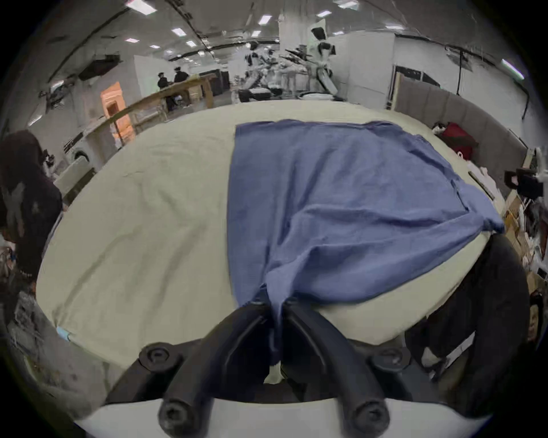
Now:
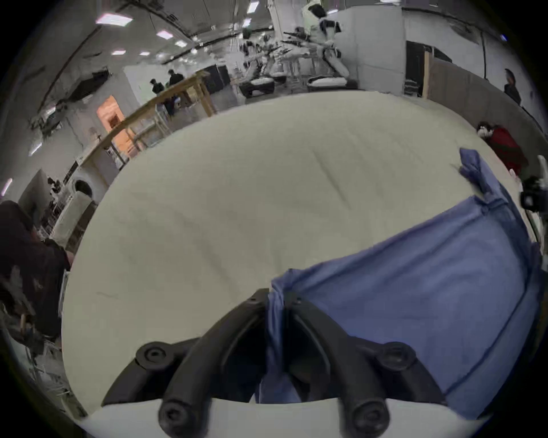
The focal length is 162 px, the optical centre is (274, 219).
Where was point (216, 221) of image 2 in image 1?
[228, 135]
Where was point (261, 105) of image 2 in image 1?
[258, 101]
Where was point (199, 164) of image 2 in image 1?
[214, 122]
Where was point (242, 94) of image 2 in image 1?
[240, 100]
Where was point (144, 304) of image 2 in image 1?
[170, 165]
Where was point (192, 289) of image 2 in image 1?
[211, 152]
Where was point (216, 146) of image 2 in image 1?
[225, 116]
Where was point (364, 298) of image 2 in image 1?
[303, 148]
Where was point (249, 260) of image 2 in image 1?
[246, 141]
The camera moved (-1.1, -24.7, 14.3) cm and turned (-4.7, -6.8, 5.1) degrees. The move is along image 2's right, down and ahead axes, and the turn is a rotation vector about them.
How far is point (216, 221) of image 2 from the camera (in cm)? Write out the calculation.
In image 1: (228, 135)
Lens distortion: too large to triangulate
Depth ≈ 23.1 cm
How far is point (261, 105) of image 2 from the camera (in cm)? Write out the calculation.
In image 1: (258, 101)
Lens distortion: too large to triangulate
Depth ≈ 61.2 cm
